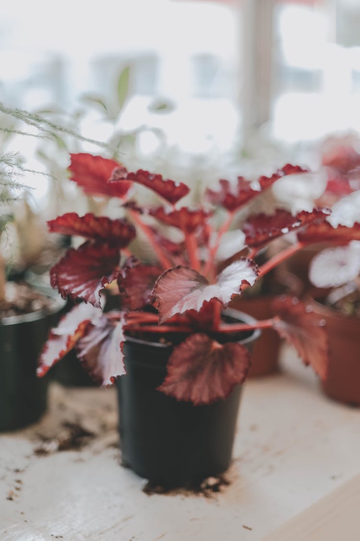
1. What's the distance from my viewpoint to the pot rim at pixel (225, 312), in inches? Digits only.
26.1
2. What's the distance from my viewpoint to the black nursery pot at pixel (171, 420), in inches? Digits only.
23.0
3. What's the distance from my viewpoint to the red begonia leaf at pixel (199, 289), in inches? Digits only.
21.2
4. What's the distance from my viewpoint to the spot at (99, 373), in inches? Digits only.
22.0
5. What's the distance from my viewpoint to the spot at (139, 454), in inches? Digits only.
23.8
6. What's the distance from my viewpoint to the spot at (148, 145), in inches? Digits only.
34.0
